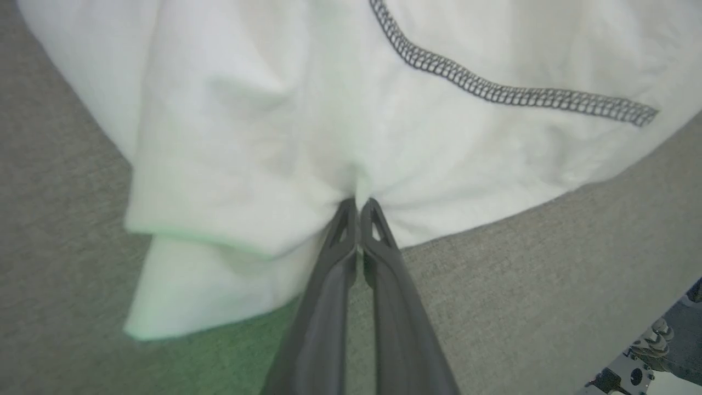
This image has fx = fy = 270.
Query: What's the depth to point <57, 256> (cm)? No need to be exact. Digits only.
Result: 8
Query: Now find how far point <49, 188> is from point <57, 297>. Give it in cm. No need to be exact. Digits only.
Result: 3
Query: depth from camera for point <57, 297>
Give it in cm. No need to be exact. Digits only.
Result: 8
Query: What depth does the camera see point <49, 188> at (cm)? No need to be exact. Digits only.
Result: 8
